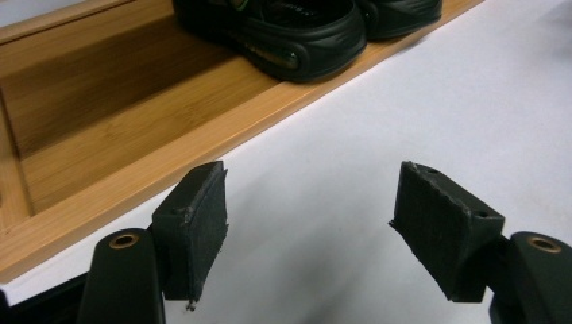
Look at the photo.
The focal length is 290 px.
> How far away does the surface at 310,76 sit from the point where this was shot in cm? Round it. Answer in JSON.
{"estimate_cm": 18}
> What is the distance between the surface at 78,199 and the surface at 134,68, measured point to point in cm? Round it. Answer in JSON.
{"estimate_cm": 11}
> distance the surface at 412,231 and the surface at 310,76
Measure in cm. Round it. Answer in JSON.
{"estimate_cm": 12}
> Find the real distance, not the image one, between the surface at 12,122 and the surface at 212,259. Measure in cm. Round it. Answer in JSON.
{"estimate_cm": 19}
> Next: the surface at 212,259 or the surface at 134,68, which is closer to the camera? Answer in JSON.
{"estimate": "surface at 212,259"}
